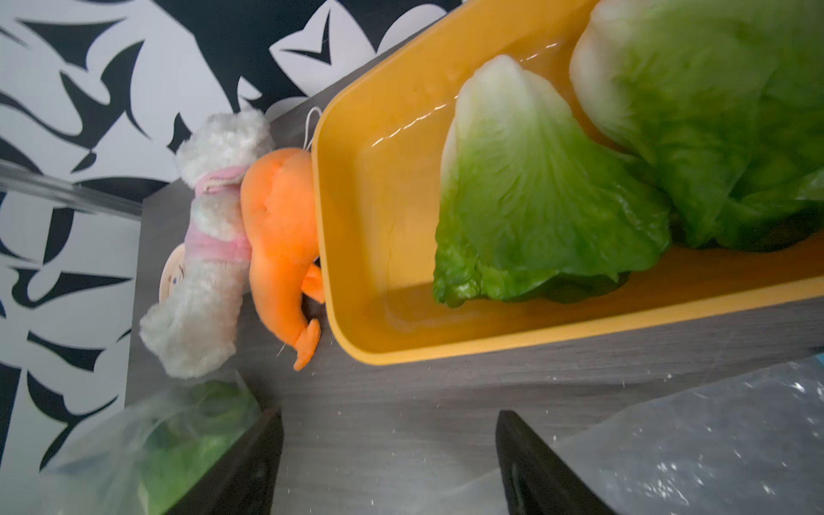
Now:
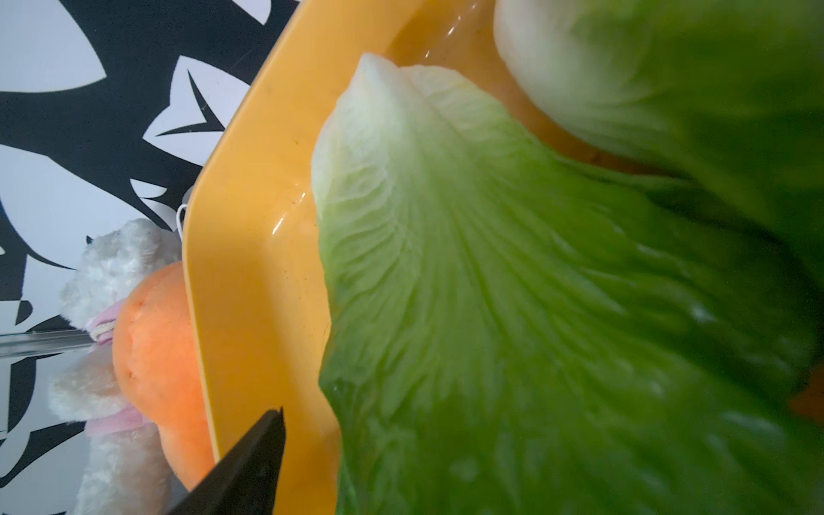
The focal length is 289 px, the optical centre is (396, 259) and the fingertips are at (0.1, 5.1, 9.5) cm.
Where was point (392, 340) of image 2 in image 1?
[505, 193]
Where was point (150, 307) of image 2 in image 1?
[287, 168]
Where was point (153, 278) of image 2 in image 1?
[282, 153]
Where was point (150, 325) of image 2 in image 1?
[287, 180]
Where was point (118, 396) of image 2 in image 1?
[237, 227]
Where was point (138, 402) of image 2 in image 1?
[261, 231]
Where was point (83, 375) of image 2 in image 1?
[221, 203]
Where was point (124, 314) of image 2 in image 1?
[265, 168]
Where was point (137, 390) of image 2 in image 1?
[266, 221]
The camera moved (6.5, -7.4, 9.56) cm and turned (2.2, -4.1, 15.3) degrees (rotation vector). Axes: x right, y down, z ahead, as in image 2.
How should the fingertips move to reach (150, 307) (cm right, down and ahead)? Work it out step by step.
Same point in image 1: (287, 168)
Lens distortion: small
With the camera's turn undone = (287, 168) rotated by (-2.2, 4.1, -15.3) degrees = (293, 210)
Disparity in x = 293 − 150 = 143 px
Pixels from centre = 293 − 396 = -103 px
Depth = (focal length × move right − pixels from centre × move ahead) ÷ disparity = (289 × 6.5 − (-103) × 9.56) ÷ 143 = (1878.5 − (-984.68)) ÷ 143 = 2863.18 ÷ 143 = 20.0 cm
Right of the camera ≈ -17.1 cm
Down from the camera ≈ 3.0 cm
From the fingertips = (right, down, depth) − fingertips = (-17.1, 3.0, 20.0) − (0.1, 5.1, 9.5) = (-17.2, -2.1, 10.5) cm
Is that point where the fingertips would close? no
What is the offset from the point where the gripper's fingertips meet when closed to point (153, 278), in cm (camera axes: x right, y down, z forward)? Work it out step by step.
Same point in image 1: (282, 153)
Lens distortion: small
With the camera's turn undone = (282, 153) rotated by (-2.2, 4.1, -15.3) degrees = (285, 198)
Disparity in x = 285 − 153 = 132 px
Pixels from centre = 285 − 396 = -111 px
Depth = (focal length × move right − pixels from centre × move ahead) ÷ disparity = (289 × 6.5 − (-111) × 9.56) ÷ 132 = (1878.5 − (-1061.16)) ÷ 132 = 2939.66 ÷ 132 = 22.3 cm
Right of the camera ≈ -18.8 cm
Down from the camera ≈ 1.3 cm
From the fingertips = (right, down, depth) − fingertips = (-18.8, 1.3, 22.3) − (0.1, 5.1, 9.5) = (-18.9, -3.8, 12.8) cm
Is that point where the fingertips would close? no
